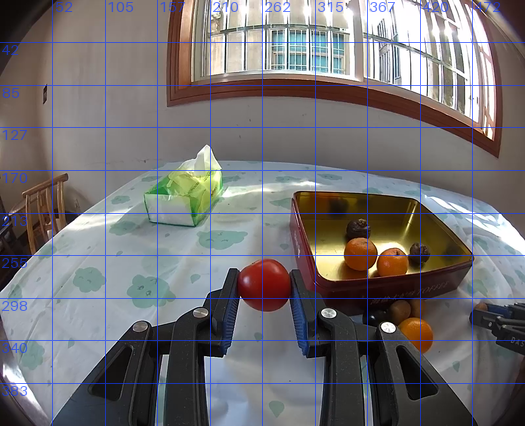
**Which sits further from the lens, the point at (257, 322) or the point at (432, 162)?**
the point at (432, 162)

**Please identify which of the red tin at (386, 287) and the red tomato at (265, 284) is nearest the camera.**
the red tomato

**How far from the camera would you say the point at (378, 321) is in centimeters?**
roughly 14.1 cm

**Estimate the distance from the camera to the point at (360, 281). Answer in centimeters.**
roughly 14.3 cm

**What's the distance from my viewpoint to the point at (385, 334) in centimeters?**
roughly 6.1 cm

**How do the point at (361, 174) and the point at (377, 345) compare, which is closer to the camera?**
the point at (377, 345)

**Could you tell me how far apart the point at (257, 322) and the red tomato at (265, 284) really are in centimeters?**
roughly 8.2 cm

